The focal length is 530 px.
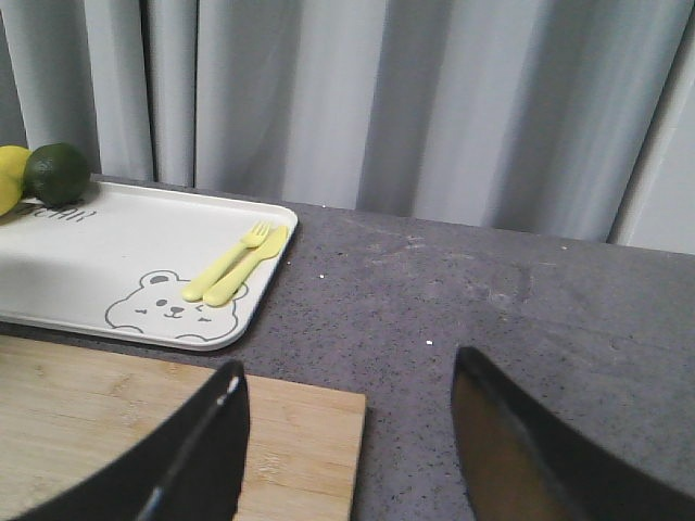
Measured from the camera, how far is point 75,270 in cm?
52.2

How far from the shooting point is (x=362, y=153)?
71.1 centimetres

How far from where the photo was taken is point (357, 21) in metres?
0.63

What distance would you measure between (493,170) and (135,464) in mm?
653

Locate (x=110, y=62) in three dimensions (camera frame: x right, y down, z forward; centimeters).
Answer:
(-30.0, -23.2, 66.7)

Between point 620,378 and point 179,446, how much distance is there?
46.0cm

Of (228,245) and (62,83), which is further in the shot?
(62,83)

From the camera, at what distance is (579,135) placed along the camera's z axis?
2.128 ft

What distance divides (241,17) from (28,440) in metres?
0.51

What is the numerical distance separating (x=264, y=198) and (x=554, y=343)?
1.423ft

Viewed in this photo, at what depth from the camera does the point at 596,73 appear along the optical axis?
613 millimetres

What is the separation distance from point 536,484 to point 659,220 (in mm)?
665

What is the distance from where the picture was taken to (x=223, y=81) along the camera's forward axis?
0.68 meters

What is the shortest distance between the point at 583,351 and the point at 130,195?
54.9cm

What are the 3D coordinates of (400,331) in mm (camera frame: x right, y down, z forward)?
(45, 76, 487)

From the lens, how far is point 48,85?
2.320 ft

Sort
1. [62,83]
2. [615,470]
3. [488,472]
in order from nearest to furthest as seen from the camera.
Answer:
[615,470] → [488,472] → [62,83]

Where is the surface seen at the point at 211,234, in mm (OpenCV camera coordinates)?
(-159, -15, 604)

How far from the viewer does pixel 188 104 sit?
693 millimetres

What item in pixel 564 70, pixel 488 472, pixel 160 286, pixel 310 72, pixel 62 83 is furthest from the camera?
pixel 62 83

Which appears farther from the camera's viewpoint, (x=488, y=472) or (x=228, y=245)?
(x=228, y=245)

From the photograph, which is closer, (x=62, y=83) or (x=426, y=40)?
(x=426, y=40)

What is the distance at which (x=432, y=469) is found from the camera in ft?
1.18
